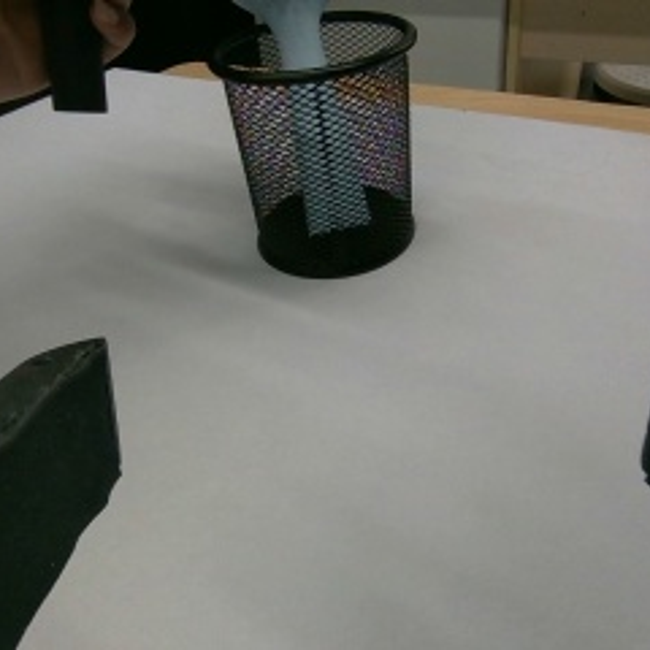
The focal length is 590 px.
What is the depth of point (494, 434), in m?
0.201
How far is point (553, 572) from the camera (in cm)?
16.2
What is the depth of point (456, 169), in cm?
35.5
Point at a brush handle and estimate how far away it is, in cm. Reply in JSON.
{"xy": [71, 36], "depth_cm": 25.0}
